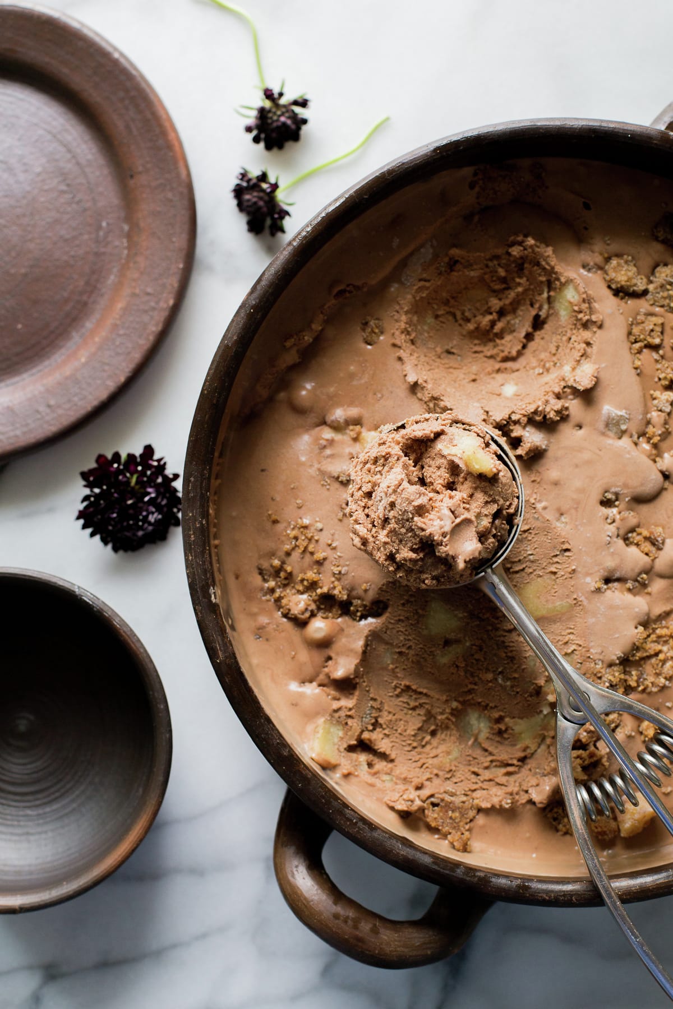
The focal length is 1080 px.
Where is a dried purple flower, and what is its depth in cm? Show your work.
Location: (129, 499)
Edges: (77, 519), (176, 478)
Size in pixels = √((176 - 77)² + (519 - 478)²) = 107 px
True size ≈ 3.7 cm
Distance = focal length × true size / size in pixels = 1080 × 3.7 / 107 = 37.3 cm
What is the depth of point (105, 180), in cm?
37.4
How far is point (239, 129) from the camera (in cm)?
37.5
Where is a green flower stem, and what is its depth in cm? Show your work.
Location: (332, 160)
Edges: (276, 191), (386, 121)
Size in pixels = √((386 - 276)² + (191 - 121)²) = 130 px
True size ≈ 4.6 cm
Distance = focal length × true size / size in pixels = 1080 × 4.6 / 130 = 38.2 cm
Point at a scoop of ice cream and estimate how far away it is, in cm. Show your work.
Location: (430, 500)
Edges: (426, 587), (436, 413)
Size in pixels = √((436 - 426)² + (587 - 413)²) = 174 px
True size ≈ 5.0 cm
Distance = focal length × true size / size in pixels = 1080 × 5.0 / 174 = 31.0 cm
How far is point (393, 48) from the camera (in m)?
0.370
